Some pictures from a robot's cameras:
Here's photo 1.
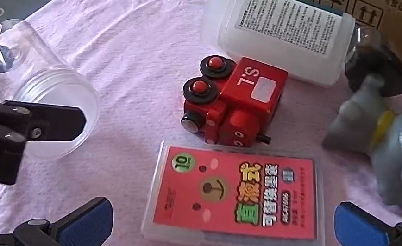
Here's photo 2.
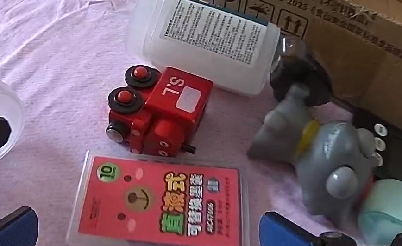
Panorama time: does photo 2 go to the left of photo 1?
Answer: no
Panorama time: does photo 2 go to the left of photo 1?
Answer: no
